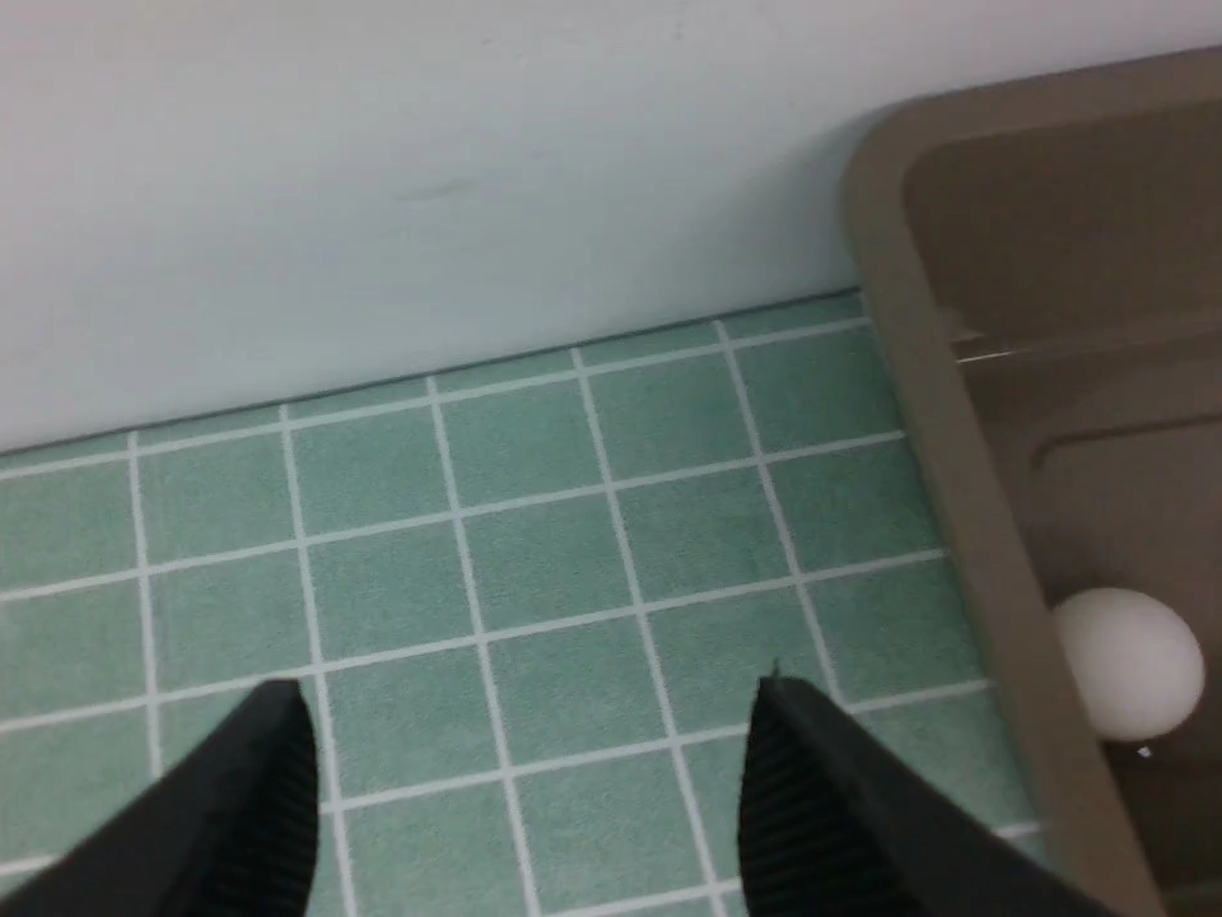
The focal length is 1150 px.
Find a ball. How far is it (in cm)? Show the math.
Pixel: (1132, 647)
Edges: (1109, 588), (1163, 734)
Span in pixels = sqrt((1163 - 1109)^2 + (734 - 588)^2) = 156 px
Physical span ≈ 4.1 cm
Distance = focal length * physical span / span in pixels = 1150 * 4.1 / 156 = 30.2 cm
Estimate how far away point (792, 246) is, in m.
0.353
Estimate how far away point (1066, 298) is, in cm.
35.3
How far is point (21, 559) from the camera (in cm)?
35.4
